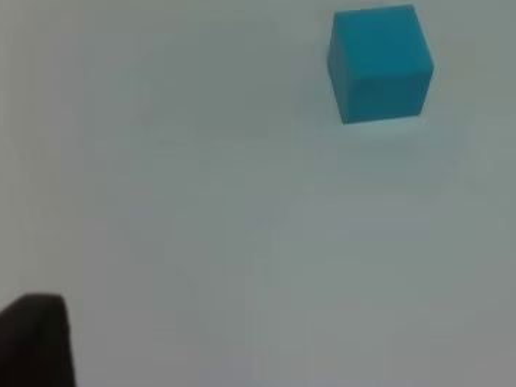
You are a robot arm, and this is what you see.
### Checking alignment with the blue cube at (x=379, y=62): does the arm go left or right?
For the blue cube at (x=379, y=62), it's right.

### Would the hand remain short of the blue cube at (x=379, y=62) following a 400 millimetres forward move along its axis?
No.

